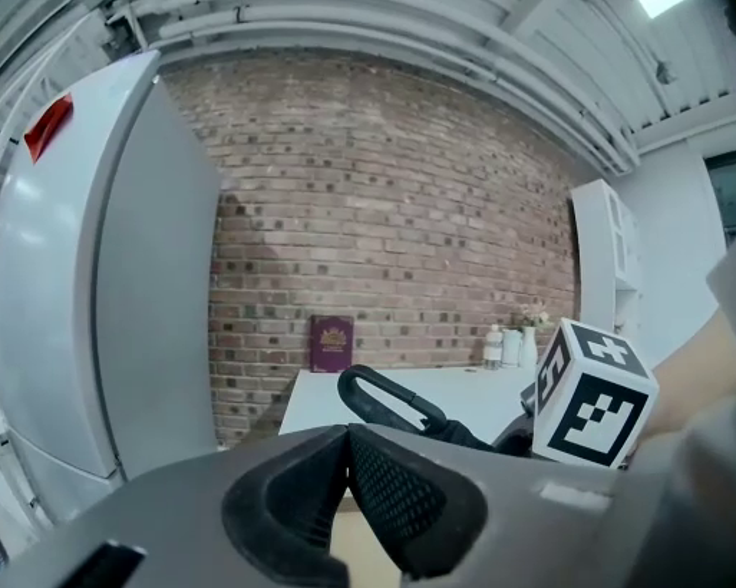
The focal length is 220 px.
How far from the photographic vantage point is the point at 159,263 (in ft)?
1.352

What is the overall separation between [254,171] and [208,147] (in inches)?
11.53

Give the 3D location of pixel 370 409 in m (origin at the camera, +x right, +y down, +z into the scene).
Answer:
(0.004, 0.114, 0.198)

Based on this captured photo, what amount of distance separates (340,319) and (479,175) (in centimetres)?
109.0

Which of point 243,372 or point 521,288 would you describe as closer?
point 243,372

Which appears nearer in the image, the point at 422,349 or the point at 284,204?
the point at 284,204

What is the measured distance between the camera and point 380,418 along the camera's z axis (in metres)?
0.194

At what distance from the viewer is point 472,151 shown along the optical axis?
3.608 feet

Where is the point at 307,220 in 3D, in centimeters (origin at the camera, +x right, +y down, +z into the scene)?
(-24.4, -30.8, 86.2)

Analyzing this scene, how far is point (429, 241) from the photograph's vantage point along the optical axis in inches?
38.93

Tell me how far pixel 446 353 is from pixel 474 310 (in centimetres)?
25.6

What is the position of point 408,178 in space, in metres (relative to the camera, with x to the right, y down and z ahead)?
(0.195, -0.550, 0.983)

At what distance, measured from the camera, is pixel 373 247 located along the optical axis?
3.025 feet

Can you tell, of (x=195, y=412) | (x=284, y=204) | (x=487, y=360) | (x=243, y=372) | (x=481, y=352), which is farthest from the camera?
(x=481, y=352)

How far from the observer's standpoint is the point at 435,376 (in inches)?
33.39

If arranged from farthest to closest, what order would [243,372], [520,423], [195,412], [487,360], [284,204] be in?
[487,360]
[284,204]
[243,372]
[195,412]
[520,423]

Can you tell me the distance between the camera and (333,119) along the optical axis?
0.913 meters

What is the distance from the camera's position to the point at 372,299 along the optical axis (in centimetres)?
90.9

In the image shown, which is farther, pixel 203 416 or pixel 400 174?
pixel 400 174

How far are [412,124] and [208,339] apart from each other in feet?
4.681

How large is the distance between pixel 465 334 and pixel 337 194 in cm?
87.6

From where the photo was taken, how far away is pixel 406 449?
7.2cm

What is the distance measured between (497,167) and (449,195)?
0.469 metres
